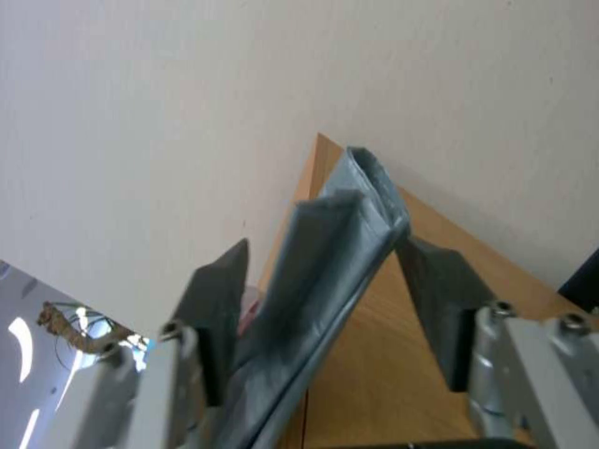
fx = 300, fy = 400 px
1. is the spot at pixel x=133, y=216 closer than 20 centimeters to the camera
No.
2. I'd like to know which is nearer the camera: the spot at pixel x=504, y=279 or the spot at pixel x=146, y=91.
The spot at pixel x=504, y=279, by the look of it.
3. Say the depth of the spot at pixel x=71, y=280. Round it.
55 centimeters or so.
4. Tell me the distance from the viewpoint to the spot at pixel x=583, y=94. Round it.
It's 36 centimeters away.
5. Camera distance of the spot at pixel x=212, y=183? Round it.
That's 45 centimeters.
